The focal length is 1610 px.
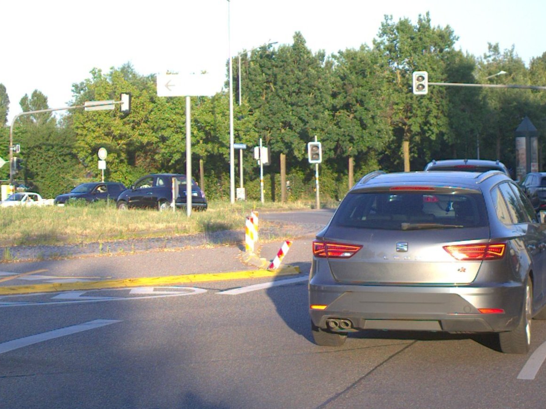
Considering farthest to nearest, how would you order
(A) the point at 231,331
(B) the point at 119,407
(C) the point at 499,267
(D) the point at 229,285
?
(D) the point at 229,285, (A) the point at 231,331, (C) the point at 499,267, (B) the point at 119,407

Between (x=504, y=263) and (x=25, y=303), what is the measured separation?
6203mm

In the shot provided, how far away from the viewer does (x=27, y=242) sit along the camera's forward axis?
2528cm

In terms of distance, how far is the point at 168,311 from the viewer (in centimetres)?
1563

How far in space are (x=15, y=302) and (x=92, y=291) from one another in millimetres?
1514

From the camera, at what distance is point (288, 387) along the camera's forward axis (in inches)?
432

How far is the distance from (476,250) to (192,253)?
1280 cm

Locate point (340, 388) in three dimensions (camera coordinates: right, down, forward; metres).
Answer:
(0.46, 1.25, 10.99)

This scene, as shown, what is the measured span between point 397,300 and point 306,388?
116cm

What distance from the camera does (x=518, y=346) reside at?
1221cm

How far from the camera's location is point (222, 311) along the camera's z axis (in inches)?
618

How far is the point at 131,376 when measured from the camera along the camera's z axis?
37.0ft

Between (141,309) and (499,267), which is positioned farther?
(141,309)

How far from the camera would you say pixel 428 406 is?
10.1 meters

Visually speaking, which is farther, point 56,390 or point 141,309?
point 141,309

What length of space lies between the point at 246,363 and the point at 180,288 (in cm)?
623

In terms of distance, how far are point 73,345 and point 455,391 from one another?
3.23 metres

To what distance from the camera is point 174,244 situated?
25417 millimetres

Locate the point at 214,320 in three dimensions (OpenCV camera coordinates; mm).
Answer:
(-545, 1069, 14896)

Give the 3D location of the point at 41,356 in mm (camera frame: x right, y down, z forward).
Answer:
(-1760, 1146, 12146)

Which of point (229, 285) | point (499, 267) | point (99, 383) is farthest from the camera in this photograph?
point (229, 285)

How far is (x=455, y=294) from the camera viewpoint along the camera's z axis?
37.6 feet

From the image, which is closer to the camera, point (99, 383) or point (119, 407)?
point (119, 407)
